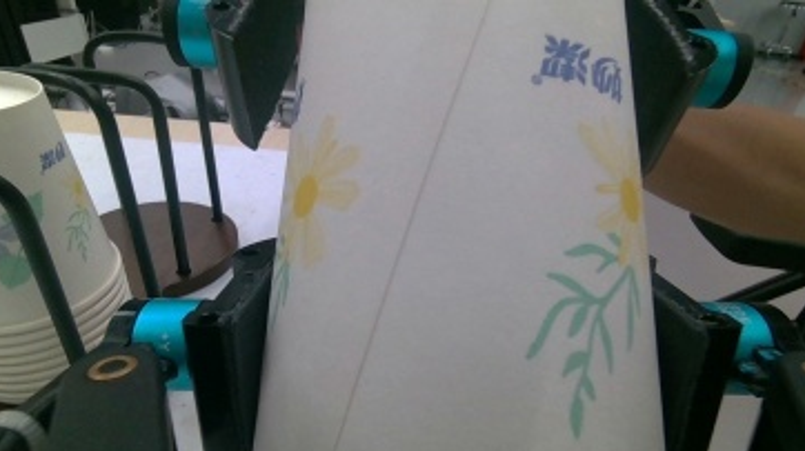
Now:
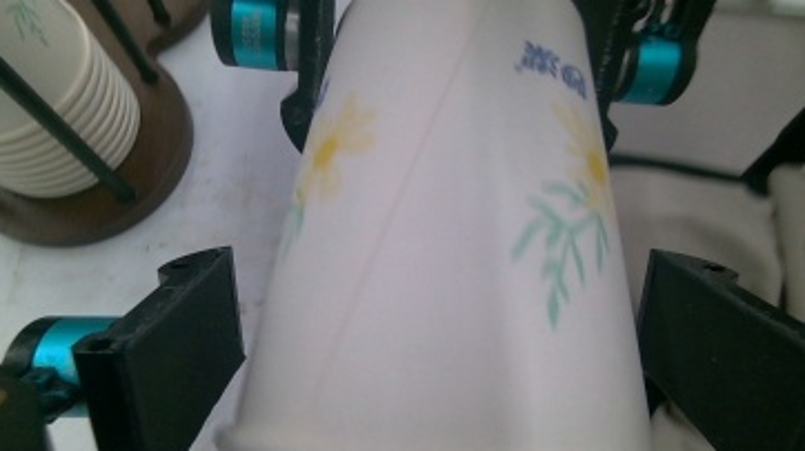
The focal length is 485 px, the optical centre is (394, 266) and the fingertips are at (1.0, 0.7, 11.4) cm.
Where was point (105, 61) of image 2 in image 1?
[128, 286]
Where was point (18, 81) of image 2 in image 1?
[54, 278]
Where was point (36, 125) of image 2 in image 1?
[48, 320]
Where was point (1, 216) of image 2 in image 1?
out of view
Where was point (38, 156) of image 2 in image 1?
[30, 354]
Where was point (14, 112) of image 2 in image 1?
[33, 308]
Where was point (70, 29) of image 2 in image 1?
[109, 255]
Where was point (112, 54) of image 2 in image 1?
[132, 284]
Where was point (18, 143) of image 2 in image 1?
[19, 337]
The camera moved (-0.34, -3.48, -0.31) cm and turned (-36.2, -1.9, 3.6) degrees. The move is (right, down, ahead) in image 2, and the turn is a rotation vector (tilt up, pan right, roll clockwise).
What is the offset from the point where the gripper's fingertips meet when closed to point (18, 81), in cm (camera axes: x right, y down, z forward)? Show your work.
In image 1: (54, 278)
Lens distortion: small
With the camera's turn undone = (54, 278) rotated by (36.2, 1.9, -3.6) degrees = (6, -38)
Disparity in y = -38 - 81 = -119 px
Pixels from centre = -38 - 266 = -304 px
Depth = (focal length * move down - pixels from centre * move ahead) / disparity = (485 * (-3.48) - (-304) * (-0.31)) / (-119) = (-1687.8 - 94.24) / (-119) = -1782.04 / (-119) = 15.0 cm
Right of the camera ~ -11.8 cm
Down from the camera ~ -5.8 cm
From the fingertips = (right, down, depth) - fingertips = (-11.8, -5.8, 15.0) - (1.0, 0.7, 11.4) = (-12.8, -6.5, 3.6) cm
If I closed now, would that point be between the fingertips? no
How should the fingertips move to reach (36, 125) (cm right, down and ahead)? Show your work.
In image 1: (48, 320)
Lens distortion: small
With the camera's turn undone = (48, 320) rotated by (36.2, 1.9, -3.6) degrees = (24, 17)
Disparity in y = 17 - 125 = -108 px
Pixels from centre = 17 - 266 = -249 px
Depth = (focal length * move down - pixels from centre * move ahead) / disparity = (485 * (-3.48) - (-249) * (-0.31)) / (-108) = (-1687.8 - 77.19) / (-108) = -1764.99 / (-108) = 16.3 cm
Right of the camera ~ -12.1 cm
Down from the camera ~ -4.9 cm
From the fingertips = (right, down, depth) - fingertips = (-12.1, -4.9, 16.3) - (1.0, 0.7, 11.4) = (-13.1, -5.6, 4.9) cm
If I closed now, would that point be between the fingertips? no
